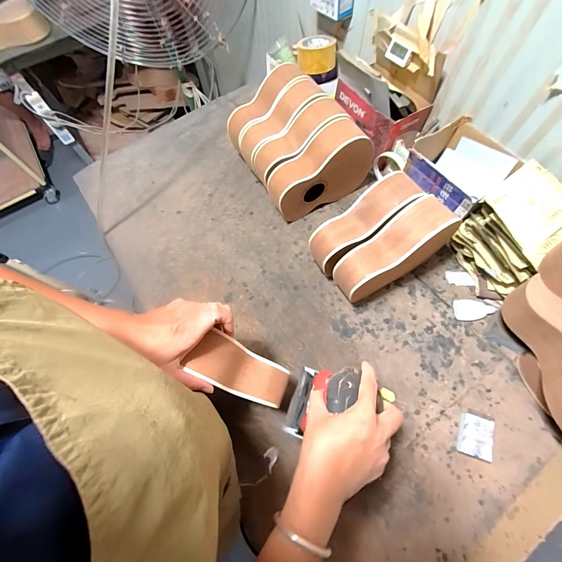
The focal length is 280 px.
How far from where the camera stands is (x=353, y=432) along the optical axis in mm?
303

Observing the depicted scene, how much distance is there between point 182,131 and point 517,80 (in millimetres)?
792

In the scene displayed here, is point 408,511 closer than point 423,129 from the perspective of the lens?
Yes

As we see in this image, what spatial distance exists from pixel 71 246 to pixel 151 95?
103.9cm

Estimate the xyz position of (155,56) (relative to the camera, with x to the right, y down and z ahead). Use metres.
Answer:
(-0.465, -0.834, 1.049)

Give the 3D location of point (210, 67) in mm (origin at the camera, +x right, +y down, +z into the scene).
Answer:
(-380, -1149, 1523)

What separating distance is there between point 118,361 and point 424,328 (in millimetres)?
547

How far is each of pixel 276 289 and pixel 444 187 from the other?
0.398 meters

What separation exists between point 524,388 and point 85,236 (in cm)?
209.6

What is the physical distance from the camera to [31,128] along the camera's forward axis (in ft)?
6.218

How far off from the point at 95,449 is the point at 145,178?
768 mm

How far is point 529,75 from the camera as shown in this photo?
480mm

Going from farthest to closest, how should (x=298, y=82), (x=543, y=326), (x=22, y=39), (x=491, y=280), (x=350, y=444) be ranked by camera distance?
(x=22, y=39), (x=298, y=82), (x=491, y=280), (x=543, y=326), (x=350, y=444)

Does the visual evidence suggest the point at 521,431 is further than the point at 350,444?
Yes

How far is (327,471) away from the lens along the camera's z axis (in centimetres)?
29.1

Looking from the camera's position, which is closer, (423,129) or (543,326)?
(543,326)

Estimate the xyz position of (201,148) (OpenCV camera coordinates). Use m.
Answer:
(-0.231, -0.383, 0.818)

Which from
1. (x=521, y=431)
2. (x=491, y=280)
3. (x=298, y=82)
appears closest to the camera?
(x=521, y=431)

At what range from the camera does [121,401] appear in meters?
0.201

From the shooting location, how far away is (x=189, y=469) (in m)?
0.204

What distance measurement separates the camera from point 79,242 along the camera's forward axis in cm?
172.0

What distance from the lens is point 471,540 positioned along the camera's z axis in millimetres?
438

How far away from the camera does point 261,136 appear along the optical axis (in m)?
0.653
